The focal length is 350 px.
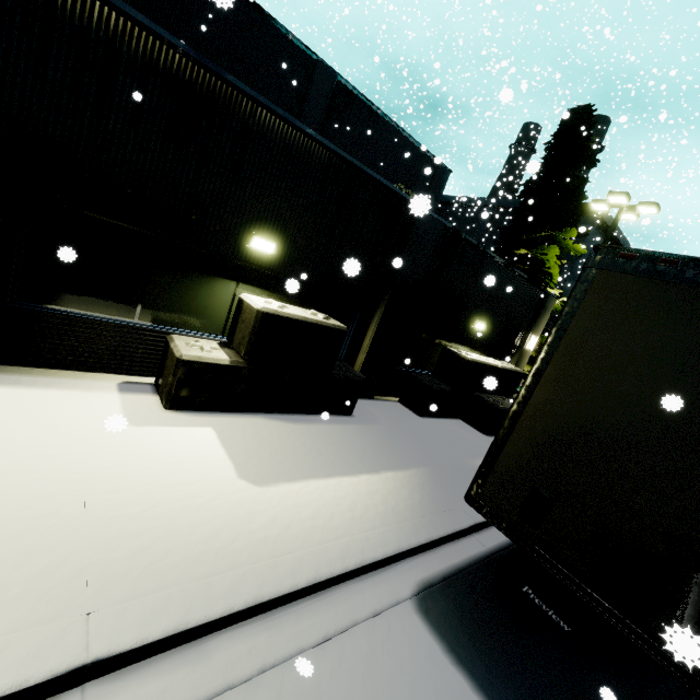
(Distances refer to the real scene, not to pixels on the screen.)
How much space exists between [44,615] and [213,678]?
1.28 metres

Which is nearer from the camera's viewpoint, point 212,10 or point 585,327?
point 585,327

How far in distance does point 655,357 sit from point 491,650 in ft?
11.3

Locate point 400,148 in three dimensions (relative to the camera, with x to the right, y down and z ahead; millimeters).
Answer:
(2439, -9675, 16781)

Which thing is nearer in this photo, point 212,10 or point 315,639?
point 315,639

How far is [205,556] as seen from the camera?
3307 mm

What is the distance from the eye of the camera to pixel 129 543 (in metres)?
3.17

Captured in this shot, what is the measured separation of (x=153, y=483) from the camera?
394 cm

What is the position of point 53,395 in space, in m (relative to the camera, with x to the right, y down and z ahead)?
(-4.07, 0.62, 4.79)

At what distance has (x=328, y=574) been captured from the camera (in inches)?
141

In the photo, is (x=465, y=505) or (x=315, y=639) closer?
(x=315, y=639)

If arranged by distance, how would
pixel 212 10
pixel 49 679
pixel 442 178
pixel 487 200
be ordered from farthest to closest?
pixel 487 200 > pixel 442 178 > pixel 212 10 > pixel 49 679

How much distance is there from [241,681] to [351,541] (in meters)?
1.71

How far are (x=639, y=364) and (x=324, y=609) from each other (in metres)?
3.63

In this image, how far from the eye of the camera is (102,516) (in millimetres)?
3318

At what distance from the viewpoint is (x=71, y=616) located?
98.1 inches

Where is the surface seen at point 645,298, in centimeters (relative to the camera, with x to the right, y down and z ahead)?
(249, -44, 295)

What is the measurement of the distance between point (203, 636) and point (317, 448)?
10.7 feet

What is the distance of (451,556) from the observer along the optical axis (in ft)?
16.0

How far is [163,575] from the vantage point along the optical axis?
3.00 metres

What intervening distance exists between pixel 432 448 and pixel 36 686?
6831 millimetres

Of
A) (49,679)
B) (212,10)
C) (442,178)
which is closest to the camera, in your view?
(49,679)

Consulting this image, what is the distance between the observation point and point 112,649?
93.6 inches
